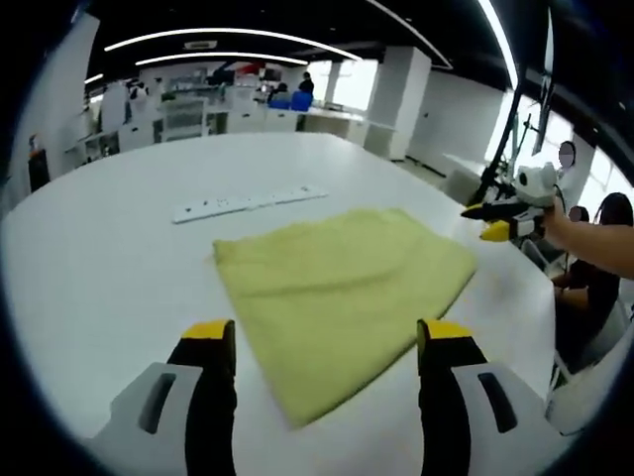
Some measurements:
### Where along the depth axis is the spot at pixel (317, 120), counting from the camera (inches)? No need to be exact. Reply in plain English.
The spot at pixel (317, 120) appears at a camera distance of 121 inches.

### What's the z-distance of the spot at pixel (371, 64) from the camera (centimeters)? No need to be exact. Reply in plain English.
From where the picture was taken, the spot at pixel (371, 64) is about 391 centimeters away.

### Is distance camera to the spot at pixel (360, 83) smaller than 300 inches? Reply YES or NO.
YES

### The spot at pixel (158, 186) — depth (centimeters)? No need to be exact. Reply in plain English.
From where the picture was taken, the spot at pixel (158, 186) is about 33 centimeters away.

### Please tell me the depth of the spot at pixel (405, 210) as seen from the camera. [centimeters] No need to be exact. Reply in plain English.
The camera is separated from the spot at pixel (405, 210) by 44 centimeters.

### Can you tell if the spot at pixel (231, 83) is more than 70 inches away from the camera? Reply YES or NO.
YES

